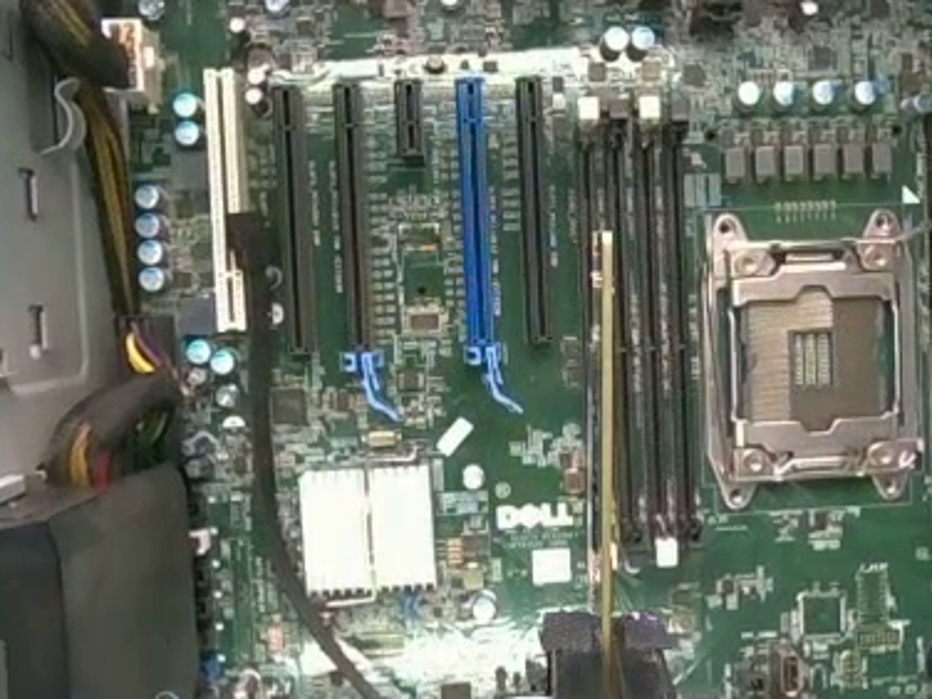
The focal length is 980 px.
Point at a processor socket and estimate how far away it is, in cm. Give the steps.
Pixel: (809, 320)
Edge pixels: (807, 243), (816, 475)
Size in the image = √((816 − 807)² + (475 − 243)²) = 232 px
True size ≈ 8.2 cm
Depth = focal length × true size / size in the image = 980 × 8.2 / 232 = 34.6 cm
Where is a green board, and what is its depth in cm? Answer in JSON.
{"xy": [848, 578], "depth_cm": 34.9}
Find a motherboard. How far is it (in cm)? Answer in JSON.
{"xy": [727, 140], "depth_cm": 33.8}
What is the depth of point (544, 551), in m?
0.34
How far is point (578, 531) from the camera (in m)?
0.34
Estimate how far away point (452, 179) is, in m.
0.34
